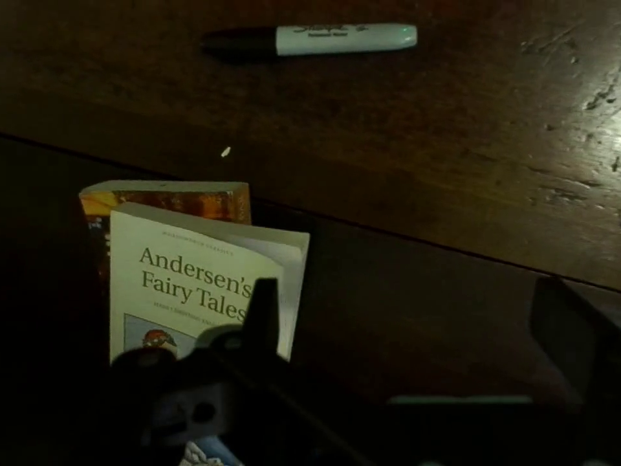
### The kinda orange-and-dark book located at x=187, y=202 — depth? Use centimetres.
32

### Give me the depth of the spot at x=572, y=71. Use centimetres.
28

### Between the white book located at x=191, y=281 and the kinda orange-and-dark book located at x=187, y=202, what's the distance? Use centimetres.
5

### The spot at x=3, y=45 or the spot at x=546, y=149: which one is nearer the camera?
spot at x=546, y=149

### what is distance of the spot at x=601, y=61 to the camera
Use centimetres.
27

